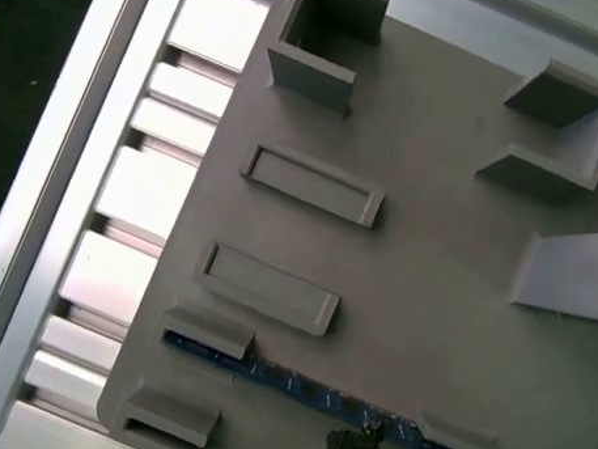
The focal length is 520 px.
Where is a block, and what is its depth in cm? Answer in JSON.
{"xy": [309, 179], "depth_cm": 21.0}
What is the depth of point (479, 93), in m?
0.221
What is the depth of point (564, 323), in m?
0.221
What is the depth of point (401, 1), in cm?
22.6
